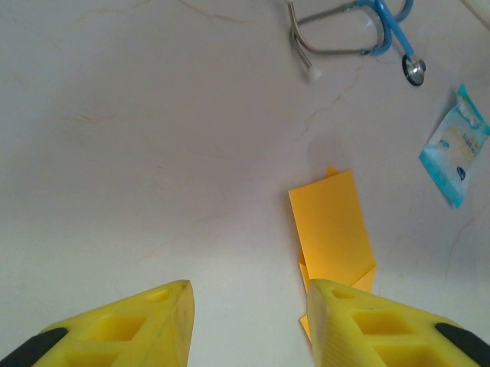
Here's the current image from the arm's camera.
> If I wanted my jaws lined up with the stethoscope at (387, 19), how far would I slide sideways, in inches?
The left-right offset of the stethoscope at (387, 19) with respect to the end effector is 6.6 inches to the right.
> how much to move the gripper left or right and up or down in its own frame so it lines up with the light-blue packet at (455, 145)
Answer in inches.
To center the light-blue packet at (455, 145) on the tool axis, the gripper moves 11.1 inches to the right and 2.3 inches down.
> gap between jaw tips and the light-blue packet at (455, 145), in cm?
From the fingertips, the distance to the light-blue packet at (455, 145) comes to 43.2 centimeters.
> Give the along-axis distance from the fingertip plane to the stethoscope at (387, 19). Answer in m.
Looking down the gripper's axis, the fingertips are behind the stethoscope at (387, 19) by 0.345 meters.
